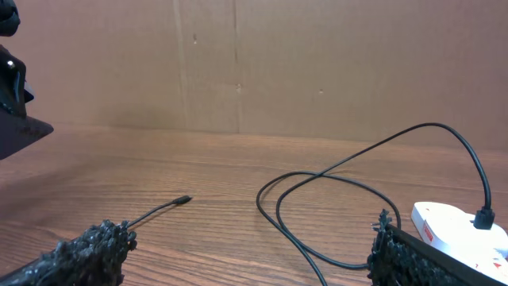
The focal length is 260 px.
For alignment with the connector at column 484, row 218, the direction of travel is right.
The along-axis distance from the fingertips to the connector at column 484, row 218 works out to 5.3 in.
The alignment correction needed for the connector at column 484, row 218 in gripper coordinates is 9.3 in right and 4.2 in down.
